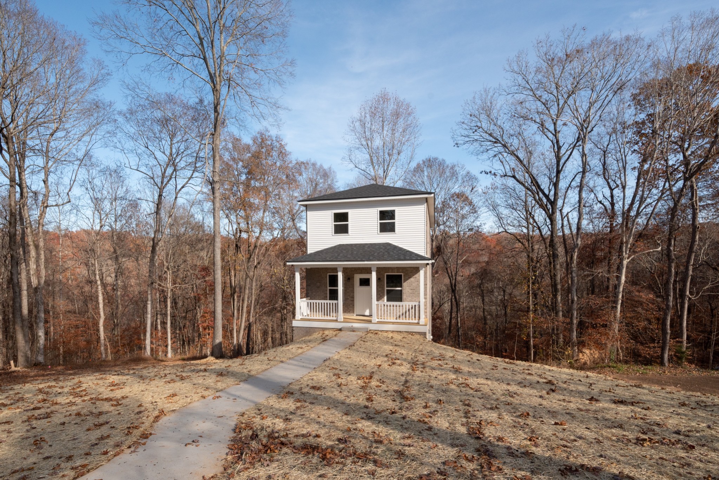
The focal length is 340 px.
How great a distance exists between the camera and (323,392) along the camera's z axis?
6473 mm

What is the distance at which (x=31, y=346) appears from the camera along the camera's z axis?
76.0 ft

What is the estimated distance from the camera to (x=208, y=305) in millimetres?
26172

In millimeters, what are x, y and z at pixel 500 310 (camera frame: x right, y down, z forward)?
(12992, 6537, 31078)

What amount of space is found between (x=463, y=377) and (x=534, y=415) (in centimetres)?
241

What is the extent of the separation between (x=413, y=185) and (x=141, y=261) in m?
21.3

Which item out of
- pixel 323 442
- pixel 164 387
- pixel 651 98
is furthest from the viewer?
pixel 651 98

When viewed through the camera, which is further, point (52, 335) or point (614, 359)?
point (52, 335)

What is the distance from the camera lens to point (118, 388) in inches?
266

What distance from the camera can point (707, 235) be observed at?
17.9 m

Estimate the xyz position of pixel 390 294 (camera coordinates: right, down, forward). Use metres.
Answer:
(1.41, 2.46, 15.26)

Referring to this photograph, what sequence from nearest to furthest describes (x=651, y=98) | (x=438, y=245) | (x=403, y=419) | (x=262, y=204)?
(x=403, y=419) → (x=651, y=98) → (x=262, y=204) → (x=438, y=245)

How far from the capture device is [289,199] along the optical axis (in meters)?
23.0

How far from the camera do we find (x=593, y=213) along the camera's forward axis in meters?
22.4

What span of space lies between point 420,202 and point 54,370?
1453cm

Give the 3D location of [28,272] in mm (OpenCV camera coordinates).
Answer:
(-17848, 1742, 18188)

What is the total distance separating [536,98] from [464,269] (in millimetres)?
18687

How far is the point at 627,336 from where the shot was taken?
634 inches

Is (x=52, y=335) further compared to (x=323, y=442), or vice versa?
(x=52, y=335)

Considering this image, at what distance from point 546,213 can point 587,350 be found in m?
6.92

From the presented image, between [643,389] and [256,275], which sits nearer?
[643,389]

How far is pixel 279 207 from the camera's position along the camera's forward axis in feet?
72.4

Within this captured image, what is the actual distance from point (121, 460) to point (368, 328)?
10066mm
